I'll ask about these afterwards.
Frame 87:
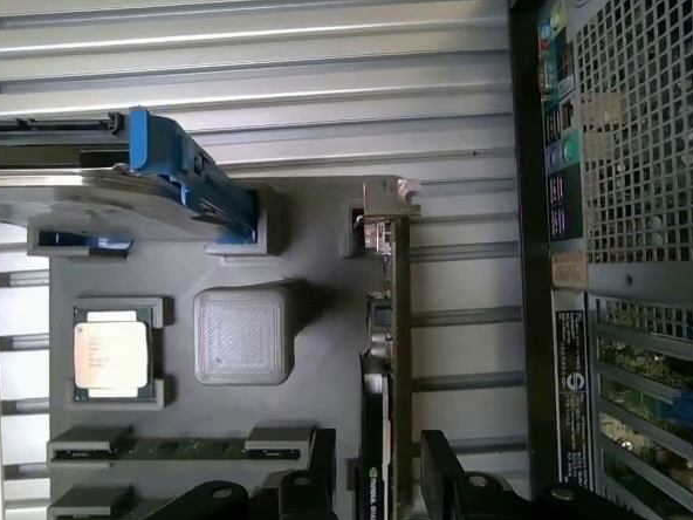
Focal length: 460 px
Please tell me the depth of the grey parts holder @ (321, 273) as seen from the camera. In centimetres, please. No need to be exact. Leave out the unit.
27
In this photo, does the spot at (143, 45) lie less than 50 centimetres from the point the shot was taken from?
Yes.
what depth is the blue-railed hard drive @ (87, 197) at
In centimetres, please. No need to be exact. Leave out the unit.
14
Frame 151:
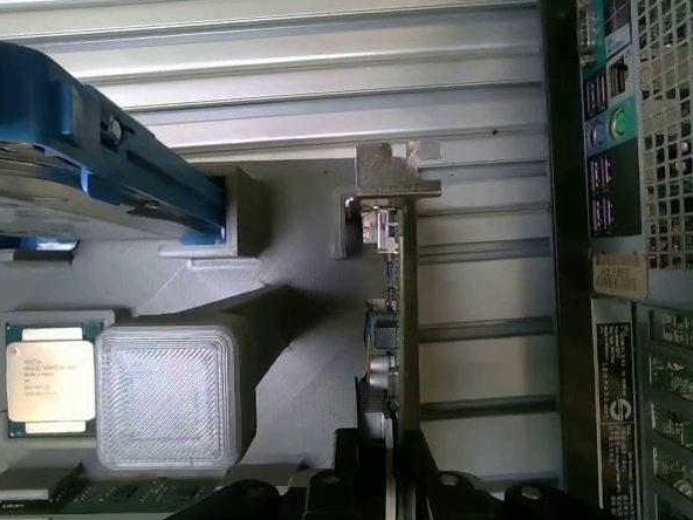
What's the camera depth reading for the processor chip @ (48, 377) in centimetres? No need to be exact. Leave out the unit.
21
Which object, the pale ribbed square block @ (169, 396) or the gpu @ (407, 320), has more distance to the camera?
gpu
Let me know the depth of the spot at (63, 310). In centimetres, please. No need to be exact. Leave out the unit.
22
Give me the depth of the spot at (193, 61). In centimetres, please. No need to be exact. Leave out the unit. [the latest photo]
23
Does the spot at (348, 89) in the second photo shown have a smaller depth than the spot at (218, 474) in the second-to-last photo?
Yes.
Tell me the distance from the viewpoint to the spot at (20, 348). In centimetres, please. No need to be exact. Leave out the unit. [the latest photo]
21
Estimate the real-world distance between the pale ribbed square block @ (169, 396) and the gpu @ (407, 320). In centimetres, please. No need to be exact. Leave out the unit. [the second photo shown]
8
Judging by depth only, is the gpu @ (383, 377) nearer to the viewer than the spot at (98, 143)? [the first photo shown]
No.
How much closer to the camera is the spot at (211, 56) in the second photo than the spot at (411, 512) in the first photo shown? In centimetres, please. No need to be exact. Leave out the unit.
4
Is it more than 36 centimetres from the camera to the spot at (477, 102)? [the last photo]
No.
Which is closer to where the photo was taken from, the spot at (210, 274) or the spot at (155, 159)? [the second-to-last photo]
spot at (155, 159)
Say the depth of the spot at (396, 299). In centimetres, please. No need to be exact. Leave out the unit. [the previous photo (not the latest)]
20
